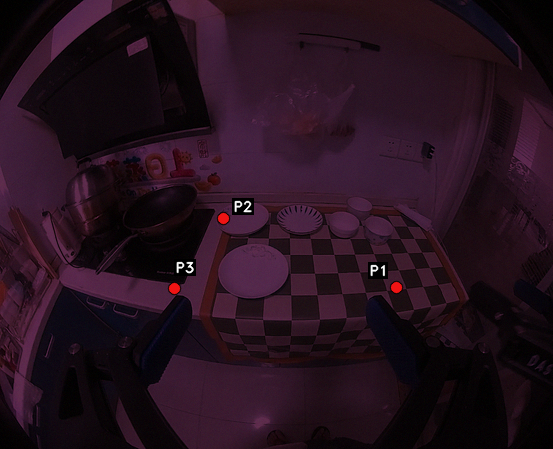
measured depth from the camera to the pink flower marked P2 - 84.9 cm
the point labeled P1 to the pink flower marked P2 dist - 70.0 cm
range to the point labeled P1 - 58.7 cm
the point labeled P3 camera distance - 59.6 cm
